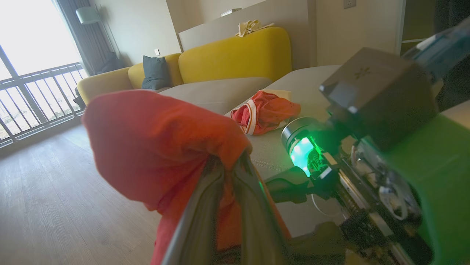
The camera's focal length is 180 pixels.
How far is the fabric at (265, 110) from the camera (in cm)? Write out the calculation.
Real size ≈ 11.9 cm
Edges: (254, 95), (278, 128)
Size in the image = √((278 − 254)² + (128 − 95)²) = 41 px
Distance = focal length × real size ÷ size in the image = 180 × 11.9 ÷ 41 = 52.2 cm
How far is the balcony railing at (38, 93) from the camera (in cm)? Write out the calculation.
Real size ≈ 81.8 cm
Edges: (33, 73), (47, 126)
Size in the image = √((47 − 33)² + (126 − 73)²) = 55 px
Distance = focal length × real size ÷ size in the image = 180 × 81.8 ÷ 55 = 267.7 cm
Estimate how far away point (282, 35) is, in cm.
134.8
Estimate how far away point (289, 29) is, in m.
1.423
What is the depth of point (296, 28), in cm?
139.1
